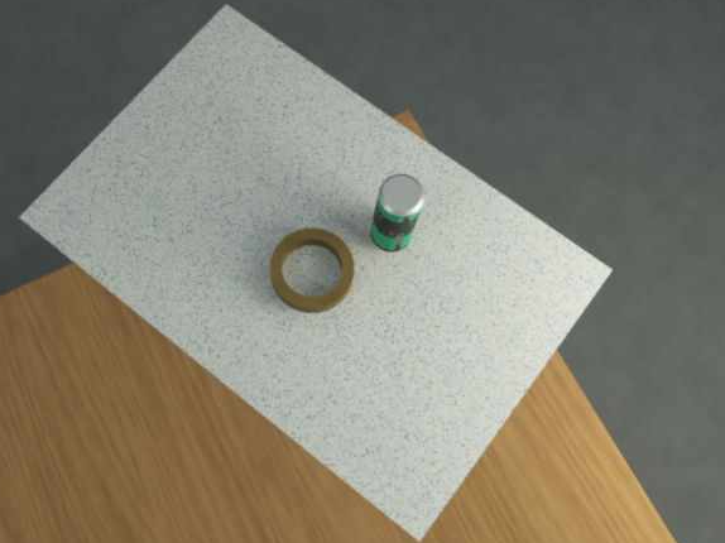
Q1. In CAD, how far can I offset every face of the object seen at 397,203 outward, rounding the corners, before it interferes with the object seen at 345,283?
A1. 4 centimeters.

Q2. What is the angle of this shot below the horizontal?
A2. 71 deg.

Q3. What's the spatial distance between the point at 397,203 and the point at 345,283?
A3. 14 centimeters.

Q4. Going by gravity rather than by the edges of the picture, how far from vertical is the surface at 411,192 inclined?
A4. 90 deg.

